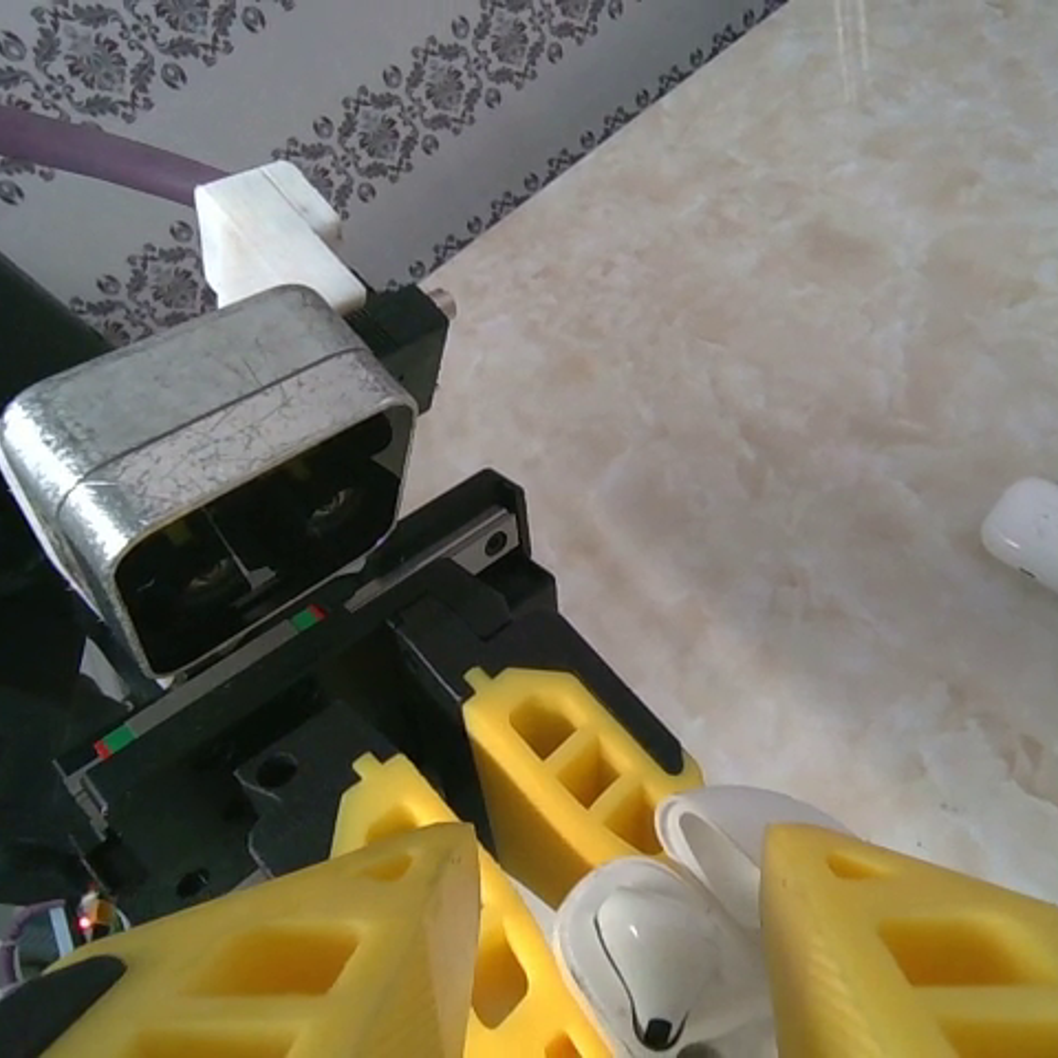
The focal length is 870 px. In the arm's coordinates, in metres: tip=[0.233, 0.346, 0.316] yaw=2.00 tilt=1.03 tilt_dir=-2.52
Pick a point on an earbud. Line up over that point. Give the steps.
Earbud: pixel (655, 935)
Going straight down, the gripper lands at: (677, 902)
Error right in the picture ~ -0.003 m
Error up in the picture ~ -0.004 m
Picture right, in the arm's axes = (cos(yaw), sin(yaw)) = (cos(2.00), sin(2.00)) = (-0.416, 0.909)
Picture up, in the arm's axes = (-sin(yaw), cos(yaw)) = (-0.909, -0.416)
Move = error right * picture right + error up * picture up = -0.003 * (-0.416, 0.909) + (-0.004) * (-0.909, -0.416) = (0.005, -0.001) m
New position = tip + move = (0.233, 0.346) + (0.005, -0.001) = (0.238, 0.345) m
Length of the move = sqrt(0.005**2 + (-0.001)**2) = 0.005 m
Lined up before moving (within 0.02 m)? 0.005 < 0.02, so yes
